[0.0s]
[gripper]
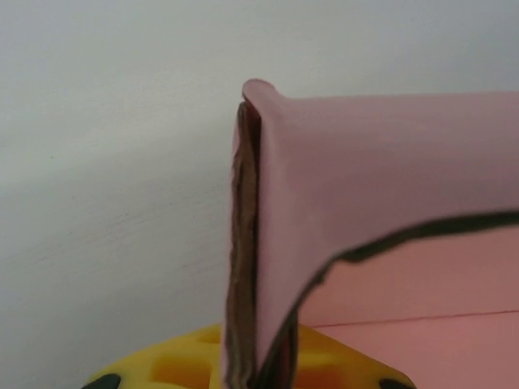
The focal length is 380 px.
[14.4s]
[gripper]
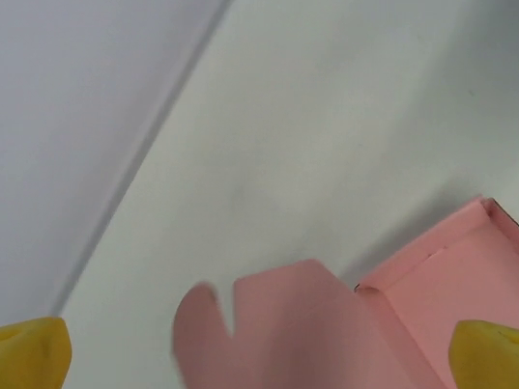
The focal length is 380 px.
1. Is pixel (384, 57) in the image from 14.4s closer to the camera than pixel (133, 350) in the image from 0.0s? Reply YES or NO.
NO.
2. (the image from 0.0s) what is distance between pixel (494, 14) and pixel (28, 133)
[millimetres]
288 mm.
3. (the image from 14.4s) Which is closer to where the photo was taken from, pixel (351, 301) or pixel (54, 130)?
Pixel (351, 301).
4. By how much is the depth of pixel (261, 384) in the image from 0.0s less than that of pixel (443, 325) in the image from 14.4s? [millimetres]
212 mm.
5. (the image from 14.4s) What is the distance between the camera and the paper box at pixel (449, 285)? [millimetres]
278 mm.
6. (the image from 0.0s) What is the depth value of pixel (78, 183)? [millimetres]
172 mm.
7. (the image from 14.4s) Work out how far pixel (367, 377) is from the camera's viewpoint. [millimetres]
287 mm.
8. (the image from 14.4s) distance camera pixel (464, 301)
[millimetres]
270 mm.
